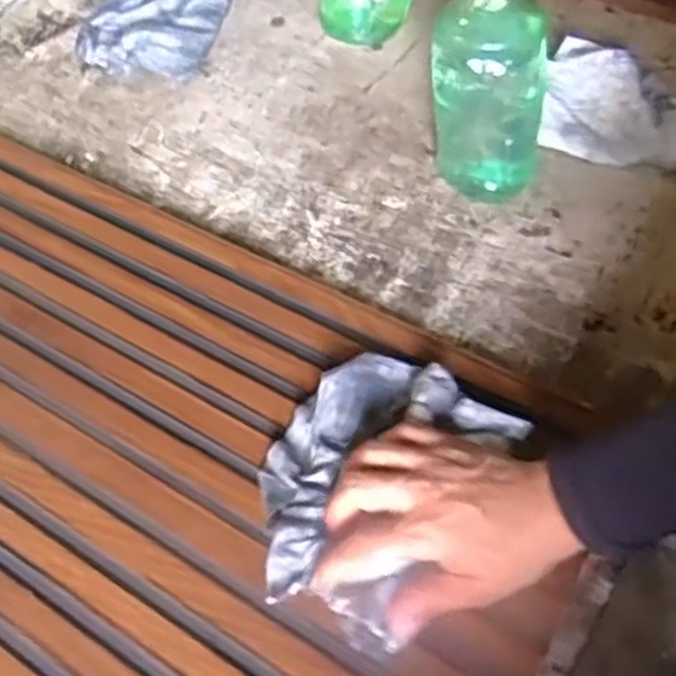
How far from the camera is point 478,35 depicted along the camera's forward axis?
1.870 ft

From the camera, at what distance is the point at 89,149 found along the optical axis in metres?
0.707

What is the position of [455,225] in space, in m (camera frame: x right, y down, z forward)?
(0.097, -0.094, 0.653)

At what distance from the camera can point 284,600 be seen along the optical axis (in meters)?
0.470

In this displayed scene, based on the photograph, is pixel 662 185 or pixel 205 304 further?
pixel 662 185

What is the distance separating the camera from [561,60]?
28.60 inches

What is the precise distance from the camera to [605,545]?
44.7 centimetres

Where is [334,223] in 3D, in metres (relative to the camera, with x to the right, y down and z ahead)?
(-0.003, -0.096, 0.654)

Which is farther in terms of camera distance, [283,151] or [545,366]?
[283,151]

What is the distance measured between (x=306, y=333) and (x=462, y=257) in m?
0.149

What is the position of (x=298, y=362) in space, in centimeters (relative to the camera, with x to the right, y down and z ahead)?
(-2.8, 1.7, 56.3)

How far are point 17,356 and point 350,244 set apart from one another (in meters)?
0.274

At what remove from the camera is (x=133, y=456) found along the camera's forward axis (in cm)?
52.6

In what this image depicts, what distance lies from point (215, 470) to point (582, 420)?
0.246m

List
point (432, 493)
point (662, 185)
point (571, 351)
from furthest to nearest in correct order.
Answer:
point (662, 185)
point (571, 351)
point (432, 493)

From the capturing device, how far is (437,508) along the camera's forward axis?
1.469 feet

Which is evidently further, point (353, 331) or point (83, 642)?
point (353, 331)

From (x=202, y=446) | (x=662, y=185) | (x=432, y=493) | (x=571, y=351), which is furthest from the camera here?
(x=662, y=185)

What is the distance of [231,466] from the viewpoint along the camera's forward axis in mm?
521

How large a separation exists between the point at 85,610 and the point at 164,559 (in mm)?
54

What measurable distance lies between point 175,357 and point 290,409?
0.315ft

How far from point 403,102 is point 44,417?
1.424ft

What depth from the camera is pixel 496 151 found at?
0.637 metres
